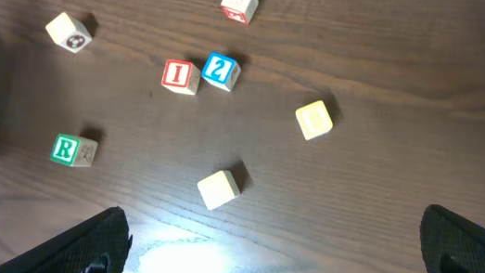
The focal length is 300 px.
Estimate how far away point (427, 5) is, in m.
0.34
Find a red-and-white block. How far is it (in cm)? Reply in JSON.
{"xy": [181, 79], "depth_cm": 32.7}
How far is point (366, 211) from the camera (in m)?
0.31
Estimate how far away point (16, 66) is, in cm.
39.0
